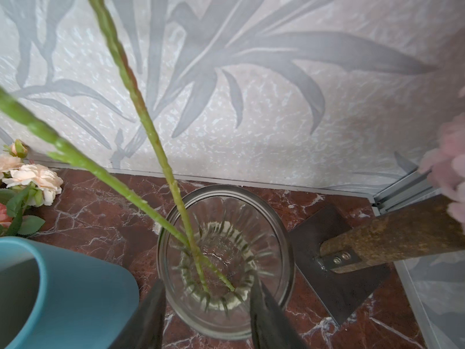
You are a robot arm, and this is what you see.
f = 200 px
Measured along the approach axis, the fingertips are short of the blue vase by 2.4 cm.
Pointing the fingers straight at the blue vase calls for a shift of 9.7 cm left and 5.0 cm down.
